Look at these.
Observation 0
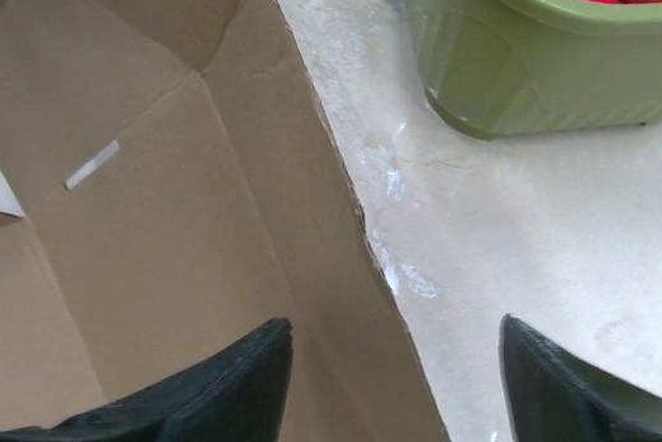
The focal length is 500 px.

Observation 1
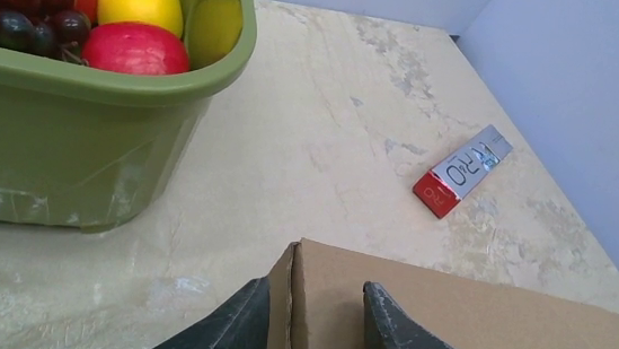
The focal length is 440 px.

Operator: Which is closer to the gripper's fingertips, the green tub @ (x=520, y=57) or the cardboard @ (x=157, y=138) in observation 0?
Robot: cardboard
